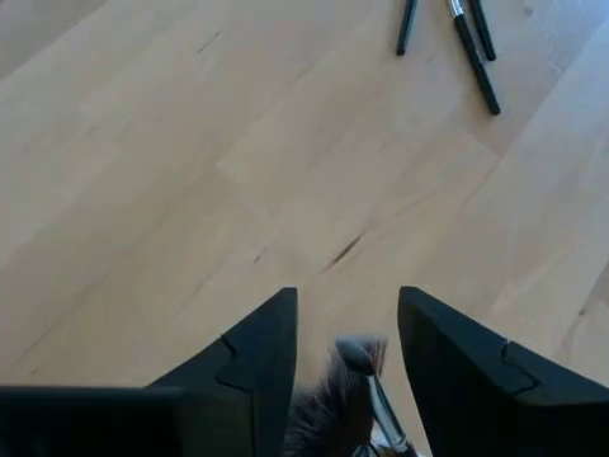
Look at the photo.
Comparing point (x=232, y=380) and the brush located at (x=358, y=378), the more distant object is the brush located at (x=358, y=378).
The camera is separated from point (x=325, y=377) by 23 cm.
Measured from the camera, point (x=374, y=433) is 22 cm away.
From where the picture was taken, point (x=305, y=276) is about 25 cm away.
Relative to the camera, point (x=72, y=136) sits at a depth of 26 cm.
